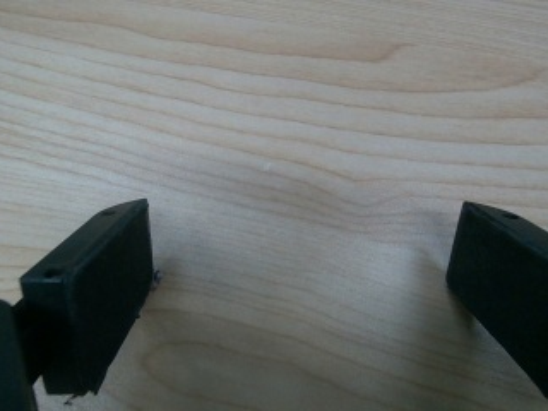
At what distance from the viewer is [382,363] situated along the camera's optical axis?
0.090m

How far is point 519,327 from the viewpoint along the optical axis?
7.0cm

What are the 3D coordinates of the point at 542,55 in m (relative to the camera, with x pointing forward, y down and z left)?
(0.142, -0.057, -0.101)

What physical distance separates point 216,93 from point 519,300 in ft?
0.351

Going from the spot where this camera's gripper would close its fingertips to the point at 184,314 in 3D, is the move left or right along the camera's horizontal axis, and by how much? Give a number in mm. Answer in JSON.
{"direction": "left", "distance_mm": 29}

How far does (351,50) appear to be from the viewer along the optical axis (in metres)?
0.143

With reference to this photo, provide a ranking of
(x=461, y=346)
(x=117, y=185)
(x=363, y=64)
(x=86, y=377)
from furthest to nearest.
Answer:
(x=363, y=64) > (x=117, y=185) > (x=461, y=346) > (x=86, y=377)

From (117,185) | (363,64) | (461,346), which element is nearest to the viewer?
(461,346)

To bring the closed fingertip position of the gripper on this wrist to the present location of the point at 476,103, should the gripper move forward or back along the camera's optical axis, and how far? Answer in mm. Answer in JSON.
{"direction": "forward", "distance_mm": 18}

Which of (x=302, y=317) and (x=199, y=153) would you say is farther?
(x=199, y=153)

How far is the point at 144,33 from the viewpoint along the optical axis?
0.146 metres

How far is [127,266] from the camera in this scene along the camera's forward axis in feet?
0.252

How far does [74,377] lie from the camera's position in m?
0.062

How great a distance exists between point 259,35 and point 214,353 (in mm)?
118

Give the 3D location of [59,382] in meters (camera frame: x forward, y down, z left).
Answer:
(0.063, 0.031, 0.037)

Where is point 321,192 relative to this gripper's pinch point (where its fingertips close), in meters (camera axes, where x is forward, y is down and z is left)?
(0.000, -0.010, -0.009)

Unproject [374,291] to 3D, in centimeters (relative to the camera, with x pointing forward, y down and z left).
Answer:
(9.9, 2.3, -2.6)

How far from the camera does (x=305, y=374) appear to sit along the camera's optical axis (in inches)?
3.51

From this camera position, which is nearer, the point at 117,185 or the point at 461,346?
the point at 461,346

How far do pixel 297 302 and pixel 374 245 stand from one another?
0.089 feet

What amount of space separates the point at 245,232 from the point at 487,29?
0.419 ft

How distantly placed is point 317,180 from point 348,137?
20 millimetres

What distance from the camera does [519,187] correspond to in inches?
4.51

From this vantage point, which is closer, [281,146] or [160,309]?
[160,309]

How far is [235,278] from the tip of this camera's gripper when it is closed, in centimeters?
2.4

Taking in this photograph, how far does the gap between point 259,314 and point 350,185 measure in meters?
0.047

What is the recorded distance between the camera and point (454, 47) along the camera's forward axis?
14.4 centimetres
